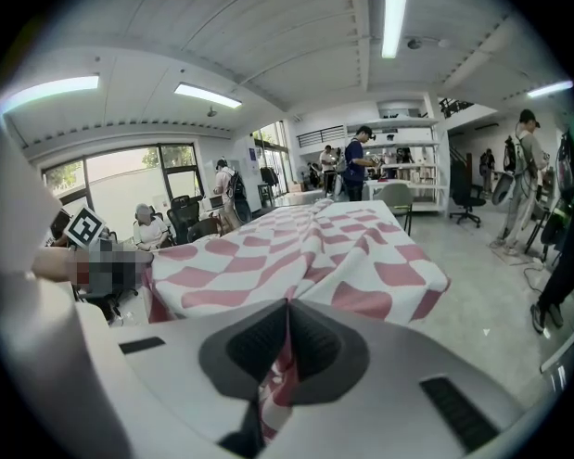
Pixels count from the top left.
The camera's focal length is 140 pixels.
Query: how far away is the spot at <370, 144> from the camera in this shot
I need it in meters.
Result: 2.17
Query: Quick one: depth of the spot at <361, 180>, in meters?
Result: 1.90
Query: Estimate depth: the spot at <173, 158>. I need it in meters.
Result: 2.70
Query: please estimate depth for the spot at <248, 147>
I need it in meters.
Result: 4.57
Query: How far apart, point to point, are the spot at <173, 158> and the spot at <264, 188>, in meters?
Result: 3.26
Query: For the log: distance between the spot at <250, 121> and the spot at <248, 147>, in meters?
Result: 1.29
